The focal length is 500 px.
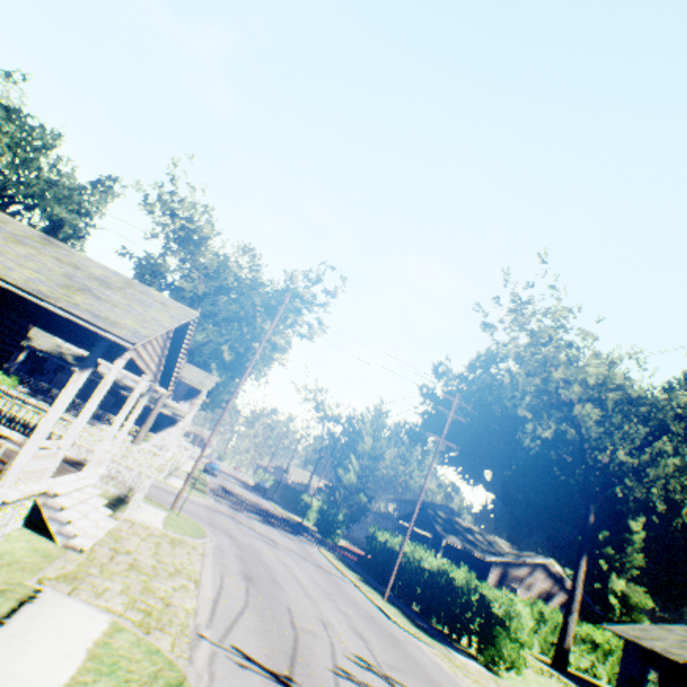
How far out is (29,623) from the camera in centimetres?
835

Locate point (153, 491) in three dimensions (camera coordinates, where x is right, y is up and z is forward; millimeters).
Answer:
(-10187, -7845, 29395)

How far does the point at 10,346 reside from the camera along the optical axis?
63.1 feet

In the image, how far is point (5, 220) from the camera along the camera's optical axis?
15.1 m

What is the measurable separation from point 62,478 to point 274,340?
27.0 meters

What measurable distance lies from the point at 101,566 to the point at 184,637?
3159 mm

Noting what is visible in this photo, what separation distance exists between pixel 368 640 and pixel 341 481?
5449 cm

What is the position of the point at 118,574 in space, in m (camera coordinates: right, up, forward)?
(-5.06, -5.18, 12.62)

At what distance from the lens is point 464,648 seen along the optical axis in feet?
83.1

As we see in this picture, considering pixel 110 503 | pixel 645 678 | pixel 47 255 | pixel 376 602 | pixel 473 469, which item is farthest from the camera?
pixel 473 469

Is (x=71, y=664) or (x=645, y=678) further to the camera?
(x=645, y=678)

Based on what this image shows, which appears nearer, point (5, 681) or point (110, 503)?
point (5, 681)

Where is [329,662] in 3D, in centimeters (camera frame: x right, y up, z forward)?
(-26, -777, 1347)

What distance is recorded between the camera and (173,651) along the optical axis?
993 centimetres

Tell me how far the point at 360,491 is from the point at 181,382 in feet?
95.7

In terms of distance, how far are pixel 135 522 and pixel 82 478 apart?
12.6 feet

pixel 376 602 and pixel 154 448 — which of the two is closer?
pixel 376 602

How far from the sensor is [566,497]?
217 feet

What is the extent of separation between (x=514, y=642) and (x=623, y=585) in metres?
44.3

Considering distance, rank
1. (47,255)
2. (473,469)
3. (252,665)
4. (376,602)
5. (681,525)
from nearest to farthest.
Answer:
(252,665) < (47,255) < (376,602) < (681,525) < (473,469)

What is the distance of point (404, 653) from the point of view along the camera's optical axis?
18341 mm

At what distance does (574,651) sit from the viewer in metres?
39.3

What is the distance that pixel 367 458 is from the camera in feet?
239
